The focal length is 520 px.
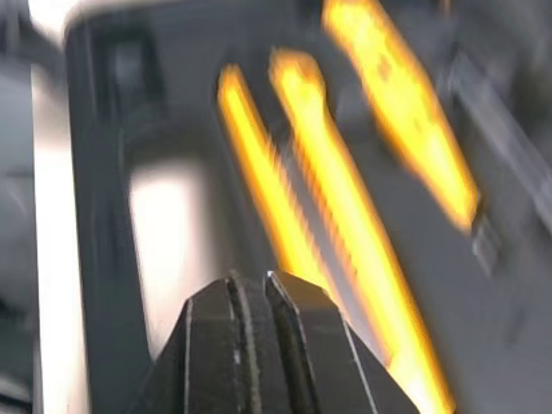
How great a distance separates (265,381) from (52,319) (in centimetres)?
10.2

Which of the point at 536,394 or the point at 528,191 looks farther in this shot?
the point at 528,191

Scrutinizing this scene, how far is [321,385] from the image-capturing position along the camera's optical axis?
6.3 cm

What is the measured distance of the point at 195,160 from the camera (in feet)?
0.595

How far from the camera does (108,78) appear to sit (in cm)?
19.3

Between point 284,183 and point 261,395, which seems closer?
point 261,395

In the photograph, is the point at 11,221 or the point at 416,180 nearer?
the point at 416,180

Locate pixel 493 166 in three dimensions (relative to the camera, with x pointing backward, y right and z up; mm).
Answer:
(-176, 69, 13)

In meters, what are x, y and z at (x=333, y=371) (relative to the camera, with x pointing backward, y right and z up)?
(-0.065, 0.007, -0.021)

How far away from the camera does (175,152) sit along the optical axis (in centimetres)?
18.3

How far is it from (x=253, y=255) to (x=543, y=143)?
104 mm

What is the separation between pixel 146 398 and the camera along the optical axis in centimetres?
6.2

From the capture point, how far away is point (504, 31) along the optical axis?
214 millimetres

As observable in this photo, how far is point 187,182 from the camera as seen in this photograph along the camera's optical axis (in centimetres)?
17.8

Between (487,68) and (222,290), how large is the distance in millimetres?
164

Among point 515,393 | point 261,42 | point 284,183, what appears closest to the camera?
point 515,393

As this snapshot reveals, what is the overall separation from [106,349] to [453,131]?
5.21 inches

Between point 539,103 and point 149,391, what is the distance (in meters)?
0.178

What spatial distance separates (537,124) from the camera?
18.7 cm

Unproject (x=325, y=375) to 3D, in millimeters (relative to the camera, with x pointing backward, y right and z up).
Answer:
(-64, 6, -21)

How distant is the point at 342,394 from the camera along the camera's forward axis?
63 mm

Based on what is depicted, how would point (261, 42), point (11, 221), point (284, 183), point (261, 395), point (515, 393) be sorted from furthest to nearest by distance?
point (11, 221)
point (261, 42)
point (284, 183)
point (515, 393)
point (261, 395)

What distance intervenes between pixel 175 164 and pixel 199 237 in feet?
0.098
